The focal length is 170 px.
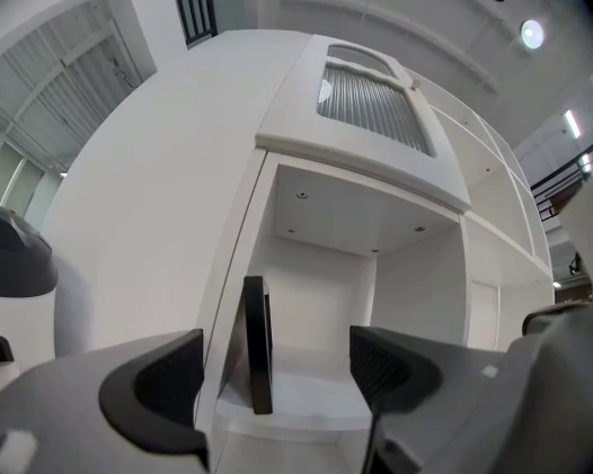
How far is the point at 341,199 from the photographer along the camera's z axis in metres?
0.214

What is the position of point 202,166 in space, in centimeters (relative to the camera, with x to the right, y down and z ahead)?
(-27.4, -21.5, 44.3)

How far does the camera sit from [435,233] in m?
0.221

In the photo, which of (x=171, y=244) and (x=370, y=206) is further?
(x=171, y=244)

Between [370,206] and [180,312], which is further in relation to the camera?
[180,312]

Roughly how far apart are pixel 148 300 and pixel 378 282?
567 millimetres

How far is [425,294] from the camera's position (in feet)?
0.708

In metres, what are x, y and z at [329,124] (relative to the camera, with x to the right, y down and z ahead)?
(0.041, -0.134, 0.182)

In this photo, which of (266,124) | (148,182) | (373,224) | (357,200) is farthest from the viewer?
(148,182)

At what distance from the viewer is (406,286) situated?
0.869 feet

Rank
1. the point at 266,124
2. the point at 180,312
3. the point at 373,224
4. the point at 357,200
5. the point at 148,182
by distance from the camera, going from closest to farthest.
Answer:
the point at 266,124
the point at 357,200
the point at 373,224
the point at 180,312
the point at 148,182

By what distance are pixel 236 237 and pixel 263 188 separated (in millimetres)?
55

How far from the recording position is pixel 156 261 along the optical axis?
13.83 inches

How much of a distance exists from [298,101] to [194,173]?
0.383 meters

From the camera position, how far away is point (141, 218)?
375 millimetres

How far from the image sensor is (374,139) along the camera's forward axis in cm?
18.5

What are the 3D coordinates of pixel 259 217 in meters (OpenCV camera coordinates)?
(-0.033, -0.018, 0.151)

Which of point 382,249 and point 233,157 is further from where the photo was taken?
point 233,157

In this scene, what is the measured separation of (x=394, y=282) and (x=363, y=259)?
0.349 feet

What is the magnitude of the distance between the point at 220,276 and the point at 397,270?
0.311 metres

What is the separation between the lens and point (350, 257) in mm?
400

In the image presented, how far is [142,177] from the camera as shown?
0.417 m

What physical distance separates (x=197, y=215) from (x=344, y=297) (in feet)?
1.362
